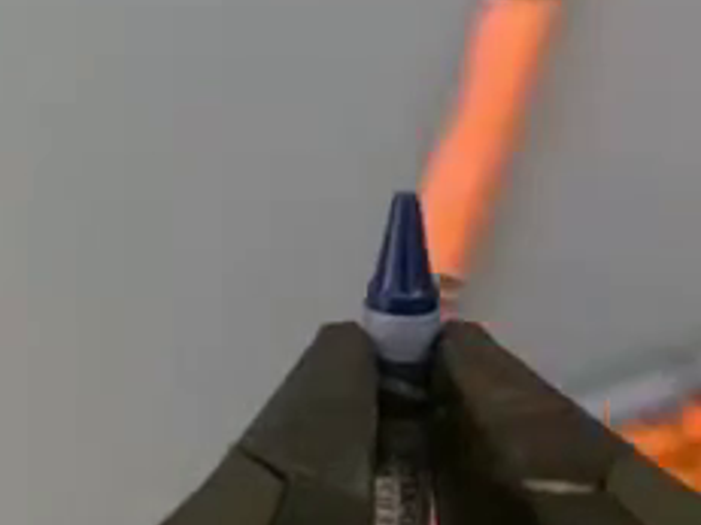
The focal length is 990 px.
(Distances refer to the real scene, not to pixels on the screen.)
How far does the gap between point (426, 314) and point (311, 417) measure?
25mm

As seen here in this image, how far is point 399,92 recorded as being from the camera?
7.51 inches

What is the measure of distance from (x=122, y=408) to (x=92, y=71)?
0.070m

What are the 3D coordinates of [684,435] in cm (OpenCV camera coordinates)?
(6.1, 3.2, 18.6)

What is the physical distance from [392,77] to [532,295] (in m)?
0.050

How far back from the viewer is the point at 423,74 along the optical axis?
19.0cm

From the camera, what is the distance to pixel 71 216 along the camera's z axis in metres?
0.204

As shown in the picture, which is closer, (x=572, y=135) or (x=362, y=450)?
(x=362, y=450)

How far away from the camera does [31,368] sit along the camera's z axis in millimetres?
209

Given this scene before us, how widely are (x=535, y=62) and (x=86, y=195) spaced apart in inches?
3.72

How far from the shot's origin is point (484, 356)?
94mm

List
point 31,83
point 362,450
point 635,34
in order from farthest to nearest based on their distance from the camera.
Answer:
point 31,83, point 635,34, point 362,450

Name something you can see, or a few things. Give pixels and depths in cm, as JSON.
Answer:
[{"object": "blue crayon", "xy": [399, 274], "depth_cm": 10.1}, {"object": "long orange crayon", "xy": [493, 92], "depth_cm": 18.8}]

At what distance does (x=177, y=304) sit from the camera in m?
0.202

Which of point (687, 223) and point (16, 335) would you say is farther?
point (16, 335)

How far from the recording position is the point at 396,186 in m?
0.193

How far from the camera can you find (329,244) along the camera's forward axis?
0.196 meters

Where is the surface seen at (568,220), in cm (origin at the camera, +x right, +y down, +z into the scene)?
(4.1, -0.8, 18.8)
